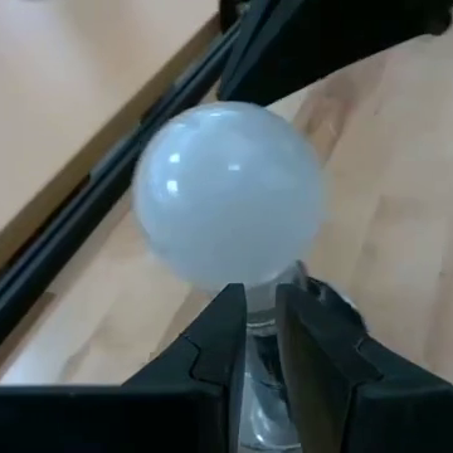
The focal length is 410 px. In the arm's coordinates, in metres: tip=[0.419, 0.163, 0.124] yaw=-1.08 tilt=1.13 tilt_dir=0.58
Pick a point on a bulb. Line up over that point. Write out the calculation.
Bulb: at (229, 190)
Spot straight below the gripper: (294, 444)
Offset right in the picture ≈ -0.004 m
Offset up in the picture ≈ 0.017 m
Picture right, in the arm's axes = (cos(yaw), sin(yaw)) = (cos(-1.08), sin(-1.08)) = (0.471, -0.882)
Picture up, in the arm's axes = (-sin(yaw), cos(yaw)) = (0.882, 0.471)
Move = offset right · picture right + offset up · picture up = -0.004 · (0.471, -0.882) + 0.017 · (0.882, 0.471) = (0.013, 0.012) m
New position = tip + move = (0.419, 0.163) + (0.013, 0.012) = (0.432, 0.175) m
Distance to move = √(0.013² + 0.012²) = 0.018 m
Lined up before the move (within 0.02 m)? 0.018 < 0.02, so yes
